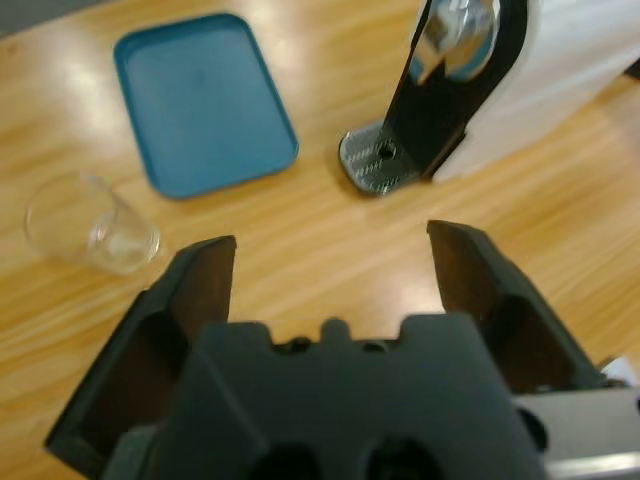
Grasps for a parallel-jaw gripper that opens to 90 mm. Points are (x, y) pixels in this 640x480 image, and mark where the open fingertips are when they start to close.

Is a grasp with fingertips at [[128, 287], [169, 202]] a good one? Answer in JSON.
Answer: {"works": false, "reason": "slips"}

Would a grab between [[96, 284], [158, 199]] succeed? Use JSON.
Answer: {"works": false, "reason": "slips"}

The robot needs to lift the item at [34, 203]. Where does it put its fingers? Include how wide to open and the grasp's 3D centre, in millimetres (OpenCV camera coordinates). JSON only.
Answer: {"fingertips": [[62, 267], [126, 182]], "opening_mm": 89, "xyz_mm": [-200, -31, 256]}

